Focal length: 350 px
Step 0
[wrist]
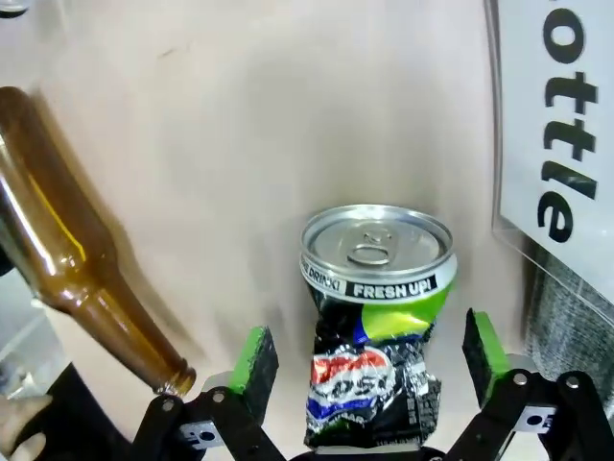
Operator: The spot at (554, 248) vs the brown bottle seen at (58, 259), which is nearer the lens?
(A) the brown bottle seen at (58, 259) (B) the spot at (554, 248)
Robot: B
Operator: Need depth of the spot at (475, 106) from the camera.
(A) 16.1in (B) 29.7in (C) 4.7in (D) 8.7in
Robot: C
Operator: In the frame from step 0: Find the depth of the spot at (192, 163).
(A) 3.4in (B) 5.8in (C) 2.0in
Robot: B
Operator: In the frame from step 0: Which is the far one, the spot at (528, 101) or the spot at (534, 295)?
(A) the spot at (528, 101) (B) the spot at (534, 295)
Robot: B
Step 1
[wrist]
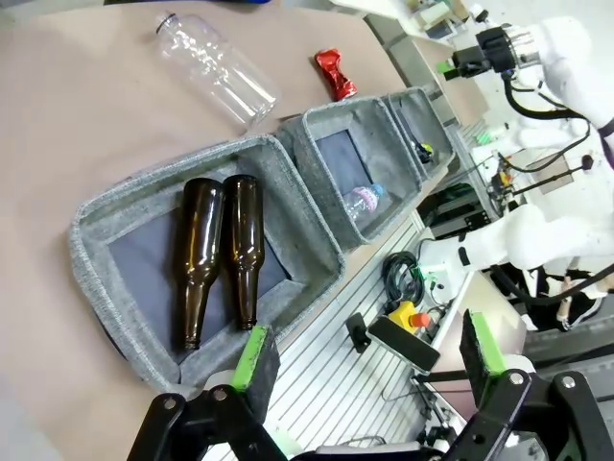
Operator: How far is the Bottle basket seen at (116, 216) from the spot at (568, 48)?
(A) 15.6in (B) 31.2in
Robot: B
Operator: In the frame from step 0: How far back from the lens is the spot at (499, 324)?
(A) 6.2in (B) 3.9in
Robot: A
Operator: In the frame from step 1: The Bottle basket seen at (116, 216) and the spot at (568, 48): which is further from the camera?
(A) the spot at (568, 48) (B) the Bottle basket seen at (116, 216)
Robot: A
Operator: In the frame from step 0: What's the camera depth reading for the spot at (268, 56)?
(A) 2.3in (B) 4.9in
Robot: B
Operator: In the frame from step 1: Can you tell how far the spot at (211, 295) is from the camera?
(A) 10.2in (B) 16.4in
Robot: B
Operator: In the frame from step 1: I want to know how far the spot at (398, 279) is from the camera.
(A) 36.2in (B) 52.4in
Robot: A
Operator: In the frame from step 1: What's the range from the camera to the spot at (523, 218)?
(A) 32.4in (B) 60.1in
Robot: A
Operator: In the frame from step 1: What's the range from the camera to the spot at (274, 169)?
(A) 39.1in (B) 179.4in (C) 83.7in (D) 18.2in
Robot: D
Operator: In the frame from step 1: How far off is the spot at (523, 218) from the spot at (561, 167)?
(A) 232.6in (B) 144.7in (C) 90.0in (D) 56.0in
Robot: C
